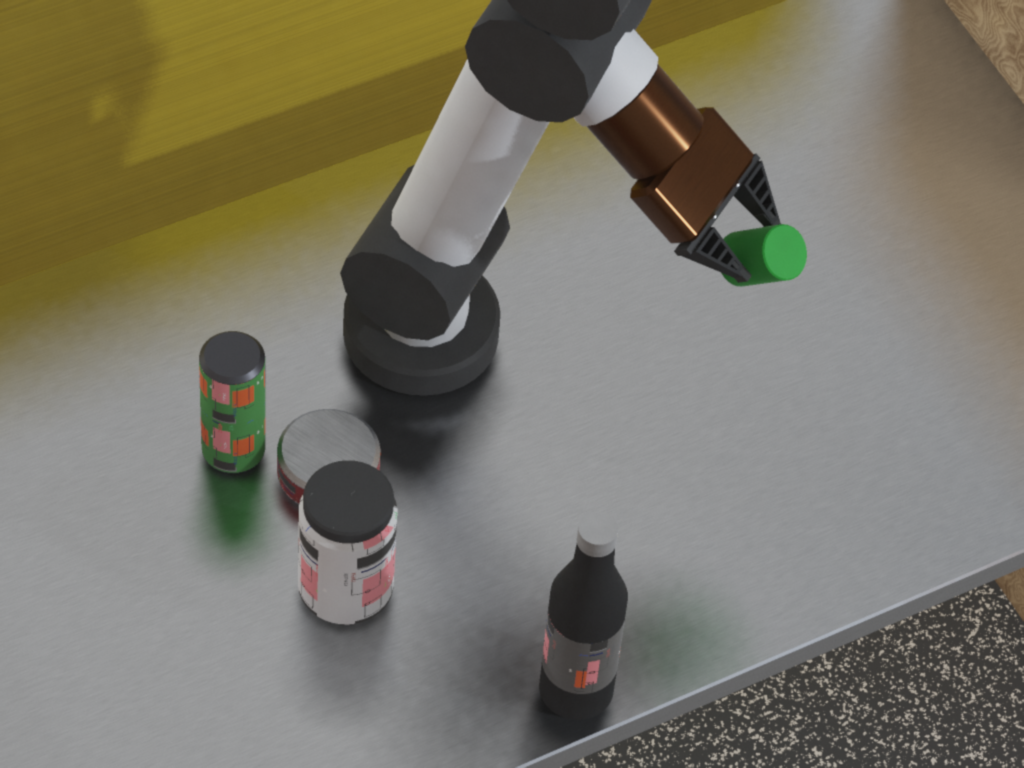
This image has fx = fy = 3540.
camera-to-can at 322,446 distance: 2.91 metres
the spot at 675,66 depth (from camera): 3.22 metres
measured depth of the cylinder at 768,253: 2.69 metres
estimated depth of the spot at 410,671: 2.83 metres
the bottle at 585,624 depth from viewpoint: 2.70 metres
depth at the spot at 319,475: 2.77 metres
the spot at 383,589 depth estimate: 2.83 metres
